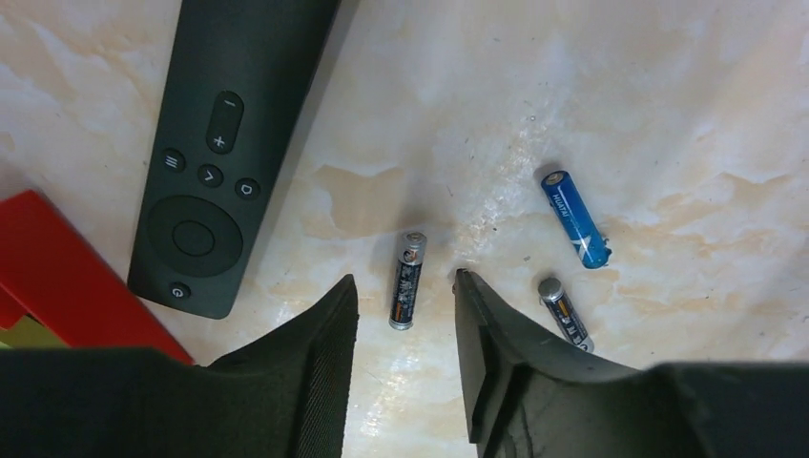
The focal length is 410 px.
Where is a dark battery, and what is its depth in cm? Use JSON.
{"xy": [411, 245], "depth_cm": 15.6}
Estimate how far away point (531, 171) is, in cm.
15.0
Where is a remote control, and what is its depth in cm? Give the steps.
Position in the image: (248, 42)
Edges: (159, 121), (281, 163)
Size in the image = √((281 - 159)² + (163 - 121)²) = 129 px
Actual size ≈ 3.8 cm
Distance from the camera = focal length × actual size / size in the image = 410 × 3.8 / 129 = 12.1 cm
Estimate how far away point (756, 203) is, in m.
0.16
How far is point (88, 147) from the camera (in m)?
0.14
